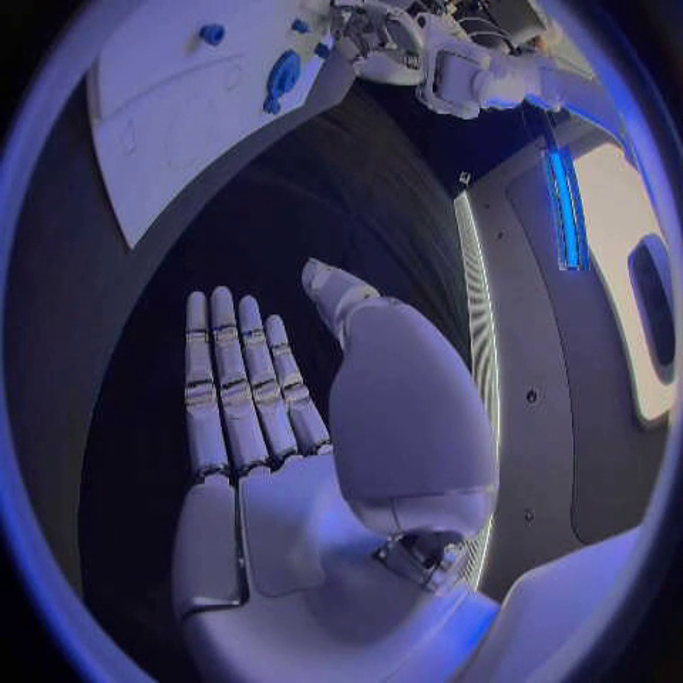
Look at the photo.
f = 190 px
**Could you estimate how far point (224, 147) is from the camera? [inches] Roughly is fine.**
~7 inches

